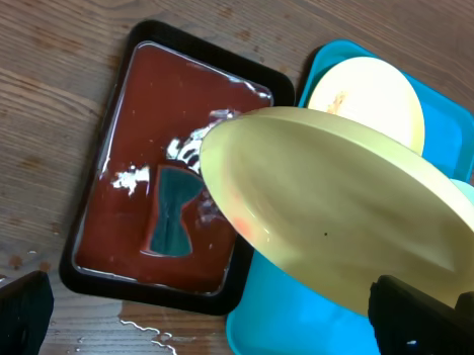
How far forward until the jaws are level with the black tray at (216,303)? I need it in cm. Around 19.9cm to go.
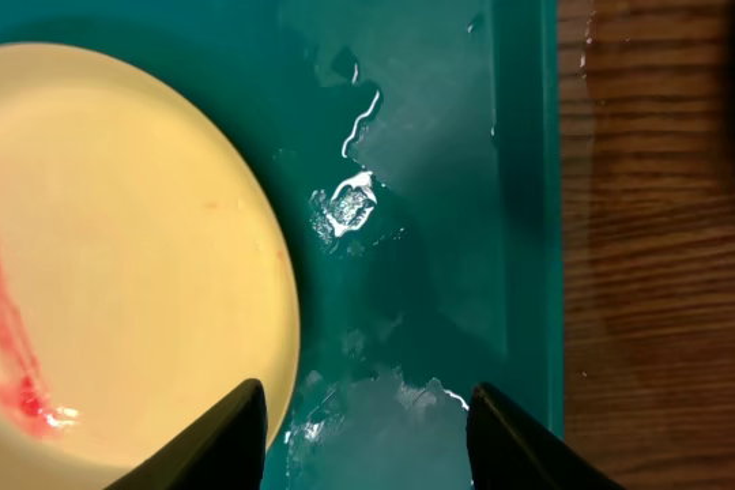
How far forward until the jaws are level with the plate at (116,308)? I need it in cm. Around 7.9cm to go.
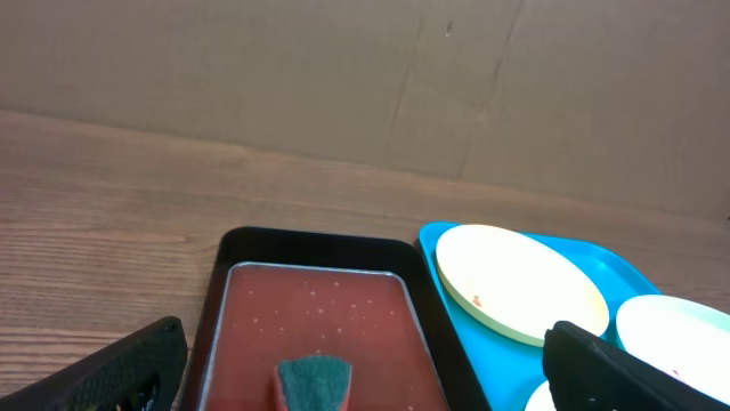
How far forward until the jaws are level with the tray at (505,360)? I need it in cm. Around 16.1cm to go.
